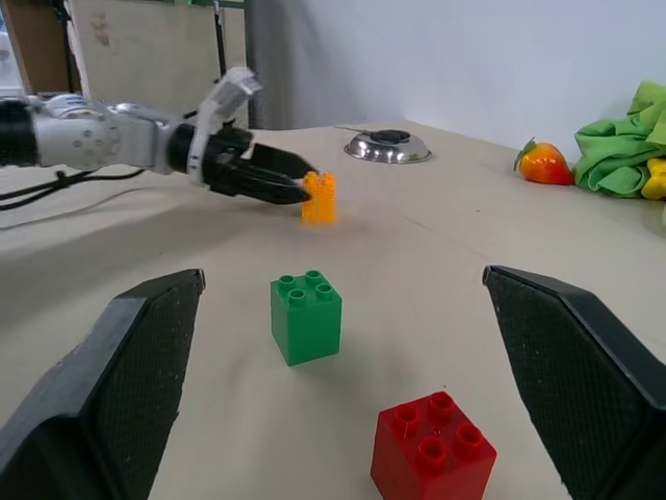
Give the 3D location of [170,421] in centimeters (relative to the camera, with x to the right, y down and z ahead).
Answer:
(-3.0, 3.4, 7.9)

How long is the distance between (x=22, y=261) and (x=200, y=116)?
0.190m

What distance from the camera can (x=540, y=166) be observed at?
1.794 ft

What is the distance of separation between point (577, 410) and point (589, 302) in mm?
19

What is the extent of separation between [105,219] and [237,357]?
25.5 cm

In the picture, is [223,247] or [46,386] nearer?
[46,386]

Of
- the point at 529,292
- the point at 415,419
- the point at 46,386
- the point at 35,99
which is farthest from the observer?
the point at 35,99

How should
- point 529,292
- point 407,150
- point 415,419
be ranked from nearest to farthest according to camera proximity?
point 529,292, point 415,419, point 407,150

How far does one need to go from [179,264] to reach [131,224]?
0.100 m

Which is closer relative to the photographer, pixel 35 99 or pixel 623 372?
pixel 623 372

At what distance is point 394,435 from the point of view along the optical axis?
0.490 feet

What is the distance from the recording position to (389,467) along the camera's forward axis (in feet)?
0.512

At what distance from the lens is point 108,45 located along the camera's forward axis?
1107mm

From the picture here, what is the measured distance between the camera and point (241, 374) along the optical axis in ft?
0.746

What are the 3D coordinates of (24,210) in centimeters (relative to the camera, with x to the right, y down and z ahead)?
(-30.6, -3.8, 40.8)

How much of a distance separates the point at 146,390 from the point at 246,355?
176 mm

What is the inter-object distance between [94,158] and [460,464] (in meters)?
0.348

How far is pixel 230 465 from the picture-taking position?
177 millimetres

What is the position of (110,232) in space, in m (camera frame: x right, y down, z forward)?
(-0.203, -0.015, 0.381)

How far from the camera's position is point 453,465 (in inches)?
5.50

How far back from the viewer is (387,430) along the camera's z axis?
15.4 centimetres

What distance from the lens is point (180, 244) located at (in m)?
0.367

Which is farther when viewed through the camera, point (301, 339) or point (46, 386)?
point (301, 339)
